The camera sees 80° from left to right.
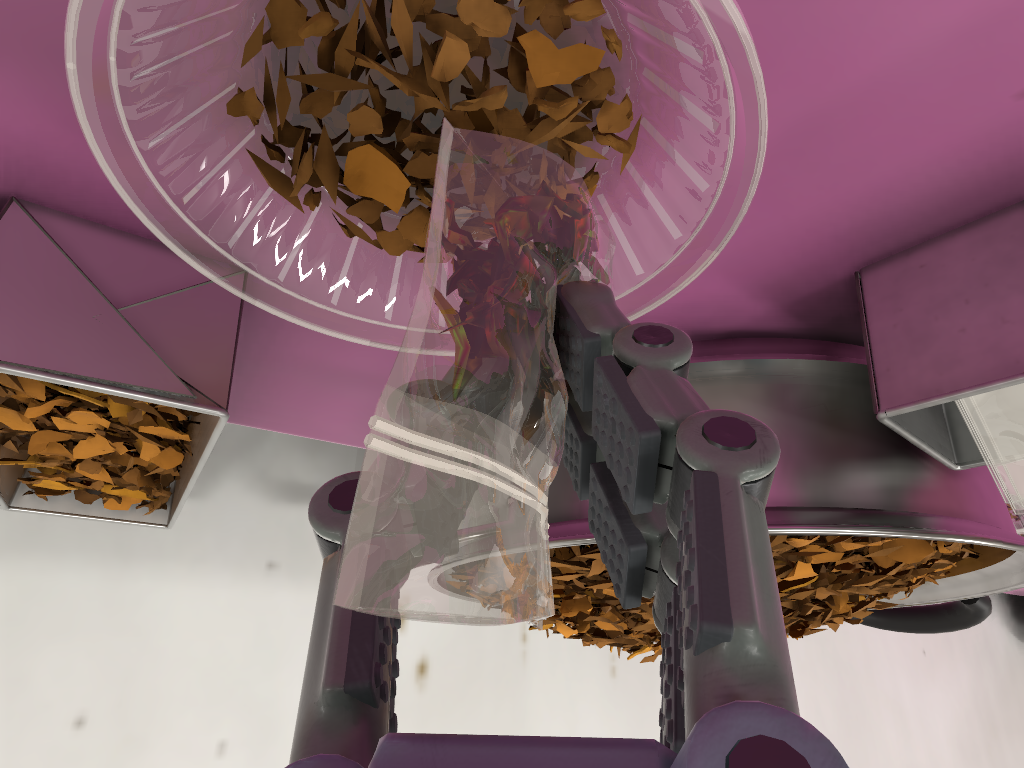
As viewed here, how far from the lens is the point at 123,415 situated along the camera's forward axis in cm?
27.0

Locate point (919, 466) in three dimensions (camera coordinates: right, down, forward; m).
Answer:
(0.188, 0.038, 0.280)

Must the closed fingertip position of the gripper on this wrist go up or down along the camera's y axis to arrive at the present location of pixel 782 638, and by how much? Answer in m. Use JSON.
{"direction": "down", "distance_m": 0.030}

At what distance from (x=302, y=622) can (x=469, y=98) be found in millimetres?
502

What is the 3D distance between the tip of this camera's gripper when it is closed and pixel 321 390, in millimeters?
262

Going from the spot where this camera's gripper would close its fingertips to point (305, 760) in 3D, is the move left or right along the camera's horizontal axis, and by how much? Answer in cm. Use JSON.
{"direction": "left", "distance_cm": 2.9}

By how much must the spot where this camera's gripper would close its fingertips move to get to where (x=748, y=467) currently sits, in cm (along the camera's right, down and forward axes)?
(2.8, 1.2, -6.0)

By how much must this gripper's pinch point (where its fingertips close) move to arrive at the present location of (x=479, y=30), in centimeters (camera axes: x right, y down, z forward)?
(-1.4, -8.5, 0.1)

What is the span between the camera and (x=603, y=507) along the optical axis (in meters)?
0.12

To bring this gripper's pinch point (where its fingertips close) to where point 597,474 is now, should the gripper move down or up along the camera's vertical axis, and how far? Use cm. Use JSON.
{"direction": "down", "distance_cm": 1.9}

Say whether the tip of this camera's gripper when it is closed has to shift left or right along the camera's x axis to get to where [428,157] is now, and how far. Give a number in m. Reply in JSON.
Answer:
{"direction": "left", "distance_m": 0.030}

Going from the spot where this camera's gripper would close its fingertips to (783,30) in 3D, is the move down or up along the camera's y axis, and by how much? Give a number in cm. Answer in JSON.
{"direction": "up", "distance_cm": 9.4}

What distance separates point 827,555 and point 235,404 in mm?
360

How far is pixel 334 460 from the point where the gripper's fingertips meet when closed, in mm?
504

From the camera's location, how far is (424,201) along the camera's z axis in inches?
7.54

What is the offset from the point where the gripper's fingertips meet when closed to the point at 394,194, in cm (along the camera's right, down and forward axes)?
(-4.2, -5.8, 4.3)

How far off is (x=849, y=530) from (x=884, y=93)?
0.529ft

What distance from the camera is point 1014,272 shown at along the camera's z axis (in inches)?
8.32

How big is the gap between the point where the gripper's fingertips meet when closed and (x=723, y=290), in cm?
16.0

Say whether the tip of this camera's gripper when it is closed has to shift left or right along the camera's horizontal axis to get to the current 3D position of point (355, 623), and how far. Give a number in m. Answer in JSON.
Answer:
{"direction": "left", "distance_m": 0.027}
